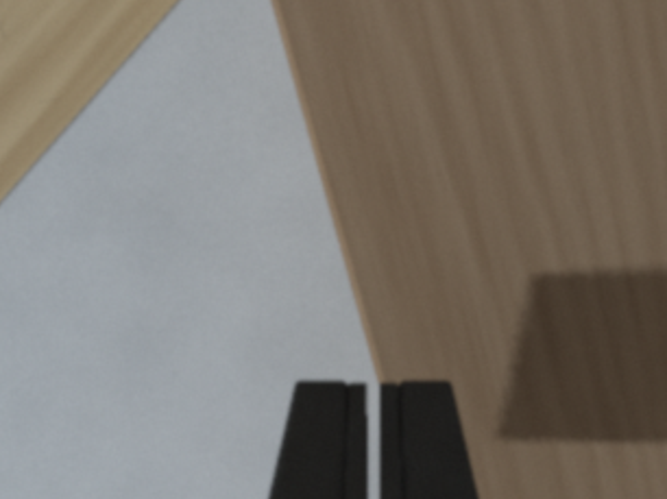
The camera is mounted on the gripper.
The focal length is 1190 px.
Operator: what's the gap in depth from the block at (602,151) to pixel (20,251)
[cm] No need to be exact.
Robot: 6 cm
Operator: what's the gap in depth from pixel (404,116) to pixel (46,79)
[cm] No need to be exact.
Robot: 5 cm
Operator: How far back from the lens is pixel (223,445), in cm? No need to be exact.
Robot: 20 cm
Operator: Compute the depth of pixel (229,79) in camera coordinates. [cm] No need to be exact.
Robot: 18 cm
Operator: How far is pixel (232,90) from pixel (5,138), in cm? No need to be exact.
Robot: 4 cm
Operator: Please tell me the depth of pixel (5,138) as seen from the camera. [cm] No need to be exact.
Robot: 18 cm
